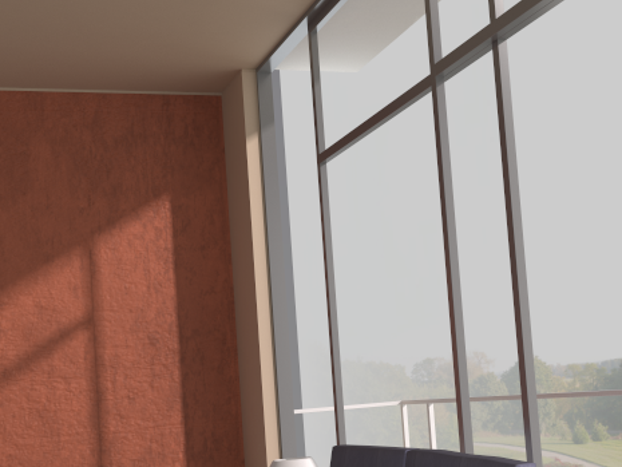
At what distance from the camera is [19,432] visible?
7.22m

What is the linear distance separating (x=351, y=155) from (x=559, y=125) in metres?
4.53

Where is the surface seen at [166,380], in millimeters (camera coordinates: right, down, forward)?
(-889, 917, 7505)

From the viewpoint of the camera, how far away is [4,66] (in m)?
7.05

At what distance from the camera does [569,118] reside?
23590 mm

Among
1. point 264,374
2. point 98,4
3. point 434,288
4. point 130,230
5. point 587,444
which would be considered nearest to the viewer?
point 98,4

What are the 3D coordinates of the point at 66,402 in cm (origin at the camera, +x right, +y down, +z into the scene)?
(-146, 102, 732)

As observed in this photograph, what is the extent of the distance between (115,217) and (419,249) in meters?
17.4

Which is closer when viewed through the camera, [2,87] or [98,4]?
[98,4]

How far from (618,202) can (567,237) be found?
122cm

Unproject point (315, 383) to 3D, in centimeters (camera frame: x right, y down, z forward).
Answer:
(9, 318, 2521)

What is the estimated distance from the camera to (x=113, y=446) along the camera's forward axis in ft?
24.1

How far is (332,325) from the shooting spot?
6.20m

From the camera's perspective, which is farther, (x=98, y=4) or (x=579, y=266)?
(x=579, y=266)

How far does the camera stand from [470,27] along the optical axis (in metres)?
24.6

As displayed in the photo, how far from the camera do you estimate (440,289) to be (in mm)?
24311

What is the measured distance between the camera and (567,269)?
23.3m

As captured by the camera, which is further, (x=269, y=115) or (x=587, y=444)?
(x=587, y=444)

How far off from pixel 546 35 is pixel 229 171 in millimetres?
17450

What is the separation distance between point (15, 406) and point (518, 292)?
4.07 metres

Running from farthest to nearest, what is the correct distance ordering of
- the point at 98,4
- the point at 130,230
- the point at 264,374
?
the point at 130,230 → the point at 264,374 → the point at 98,4

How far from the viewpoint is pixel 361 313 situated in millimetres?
24951

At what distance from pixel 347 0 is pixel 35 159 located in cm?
252
